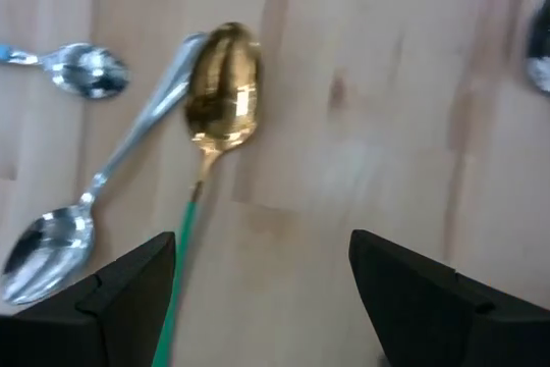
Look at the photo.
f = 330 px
(1) Seen in this image, does the gripper lie right or left of the silver spoon seen at [50, 254]?
a. left b. right
Solution: b
(2) Keeping the silver spoon seen at [50, 254] where it is, which way must the gold spoon seen at [222, 106] be moved to reach it, right or left?
a. right b. left
Solution: b
(3) In the image, does the silver spoon seen at [50, 254] appear up or down from the gold spoon seen at [222, 106]?
a. up b. down
Solution: b
(4) Would the gripper's fingertips be short of the gold spoon seen at [222, 106] after a 1 inch push forward?
a. No b. Yes
Solution: b
